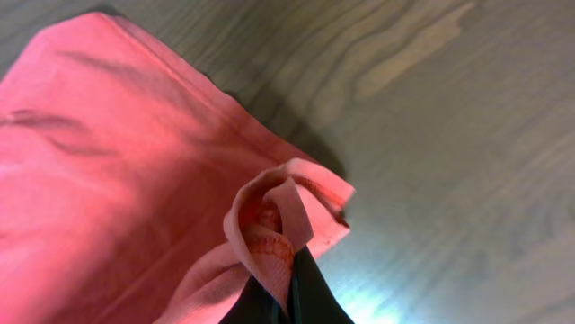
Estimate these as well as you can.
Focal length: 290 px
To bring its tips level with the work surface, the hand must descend 6 inches.
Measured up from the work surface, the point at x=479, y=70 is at 0 inches.
